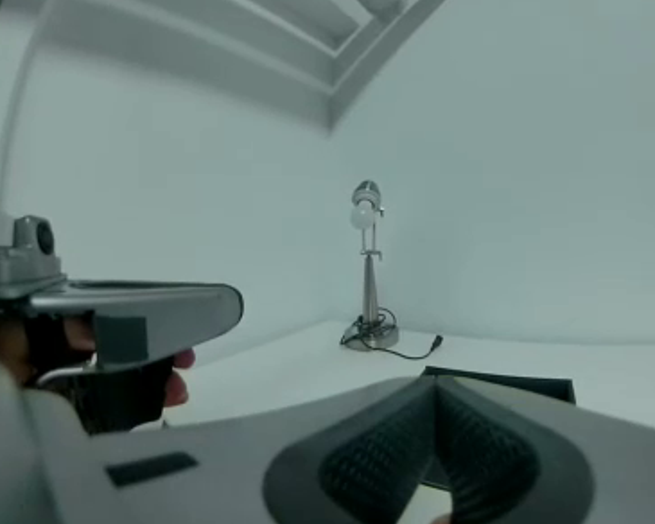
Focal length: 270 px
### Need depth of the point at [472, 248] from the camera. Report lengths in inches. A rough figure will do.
25

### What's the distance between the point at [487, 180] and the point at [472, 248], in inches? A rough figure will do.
7

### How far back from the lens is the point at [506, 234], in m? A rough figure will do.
0.57

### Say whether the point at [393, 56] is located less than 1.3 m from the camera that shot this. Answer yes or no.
Yes.

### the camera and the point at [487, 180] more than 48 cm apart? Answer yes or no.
Yes.

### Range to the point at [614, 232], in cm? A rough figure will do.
37

